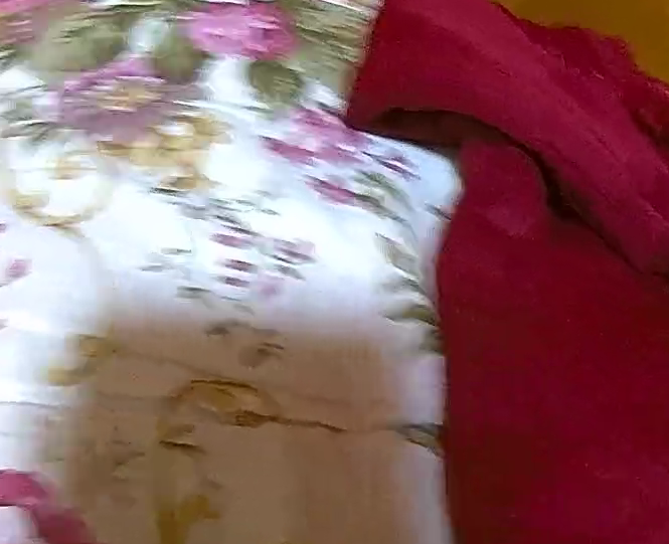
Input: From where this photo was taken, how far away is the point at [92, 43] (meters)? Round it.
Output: 0.22 m
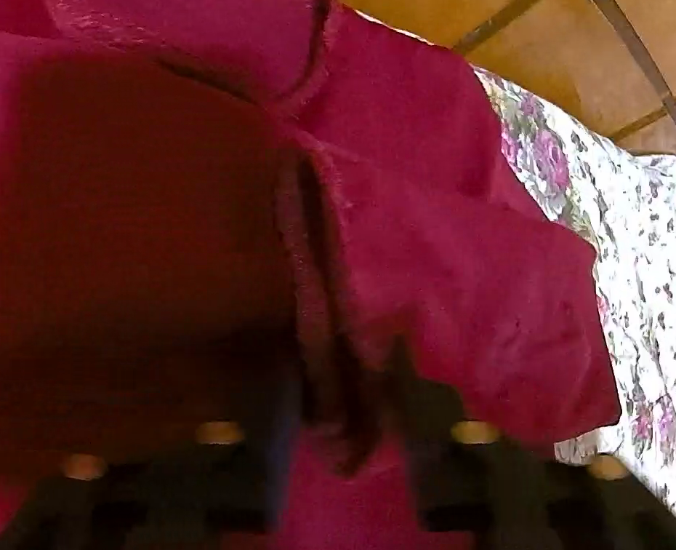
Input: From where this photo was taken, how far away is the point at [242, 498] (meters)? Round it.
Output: 0.07 m
